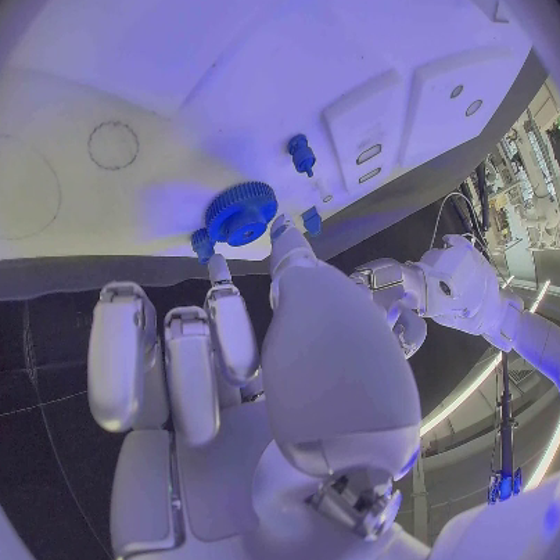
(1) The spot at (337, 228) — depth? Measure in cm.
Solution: 33.7 cm
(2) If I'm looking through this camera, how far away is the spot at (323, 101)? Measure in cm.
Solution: 8.7 cm
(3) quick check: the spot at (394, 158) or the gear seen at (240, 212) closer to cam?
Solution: the gear seen at (240, 212)
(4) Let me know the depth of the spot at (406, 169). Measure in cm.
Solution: 19.8 cm
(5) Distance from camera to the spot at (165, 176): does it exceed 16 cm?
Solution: no
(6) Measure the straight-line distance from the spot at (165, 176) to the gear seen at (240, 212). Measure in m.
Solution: 0.058 m
